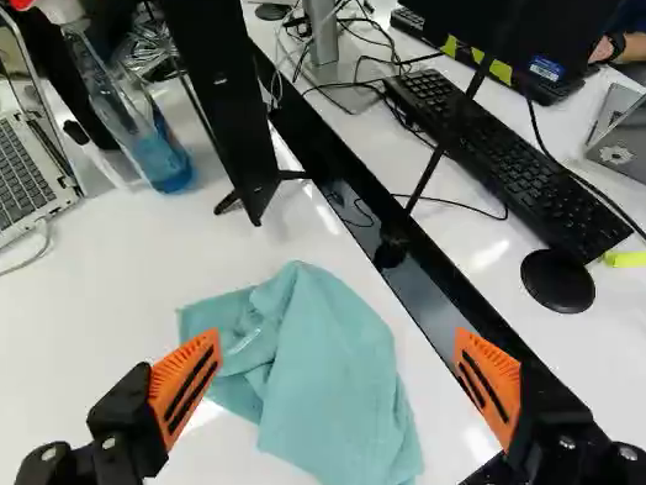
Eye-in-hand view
The camera's distance to the open laptop located at (x=5, y=178) is greater than its distance to the white table located at (x=77, y=370) by 15 cm.
In camera coordinates, the keyboard located at (x=507, y=165) has a depth of 43 cm.
Looking through the camera, the green towel located at (x=328, y=388) is about 29 cm away.
The real-world distance between the keyboard located at (x=507, y=165) and the spray bottle located at (x=155, y=141) is approximately 49 cm.
The point at (x=547, y=463) has a depth from the camera of 9 cm.
The spray bottle located at (x=155, y=141) is at a depth of 40 cm.
Between the point at (x=533, y=59) and the point at (x=582, y=438), the more distant from the lens is the point at (x=533, y=59).
